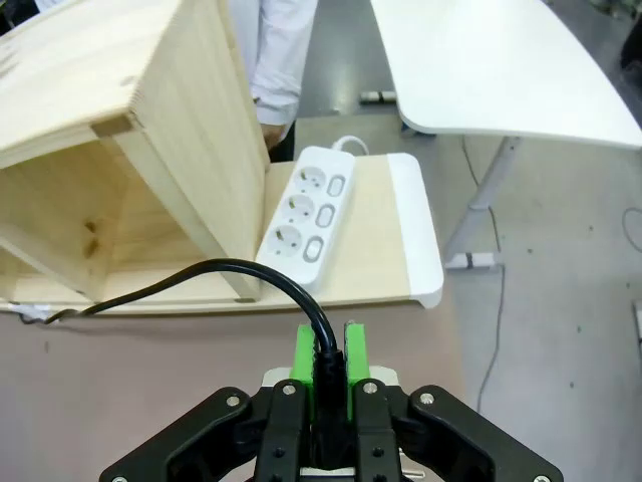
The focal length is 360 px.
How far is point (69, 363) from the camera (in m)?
0.421
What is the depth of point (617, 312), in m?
1.250
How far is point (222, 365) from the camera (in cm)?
41.8
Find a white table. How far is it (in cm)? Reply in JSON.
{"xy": [503, 59], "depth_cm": 67.9}
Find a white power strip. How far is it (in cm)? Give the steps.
Pixel: (307, 213)
Edge pixels: (278, 204), (338, 225)
Apparent size = sqrt((338 - 278)**2 + (225 - 204)**2) = 64 px
Real size ~ 7.4 cm
Depth = focal length * real size / apparent size = 360 * 7.4 / 64 = 41.6 cm
